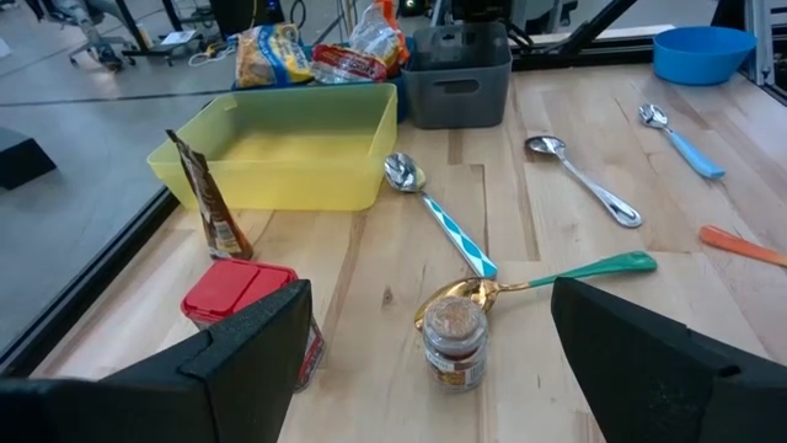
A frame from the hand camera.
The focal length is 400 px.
**2 in: is the small brown-filled jar wider than that?**
no

**Which is the far one, the brown sachet or the red box?**
brown sachet

**How far from the red box at 236,282 is the brown sachet at 228,244, in inches? Leave out the unit.**
4.7

**Sanity check: how long is the small brown-filled jar really, in inches? Leave out the unit.**
2.4

